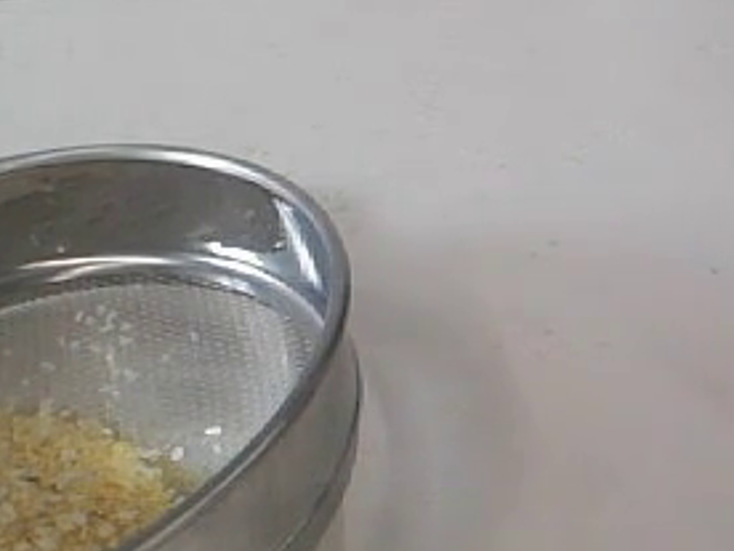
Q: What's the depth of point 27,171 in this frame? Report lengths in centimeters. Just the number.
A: 43.2
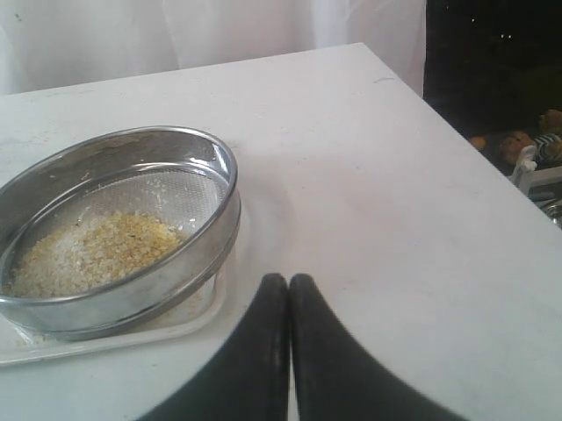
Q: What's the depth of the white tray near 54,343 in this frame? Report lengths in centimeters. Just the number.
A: 29.7
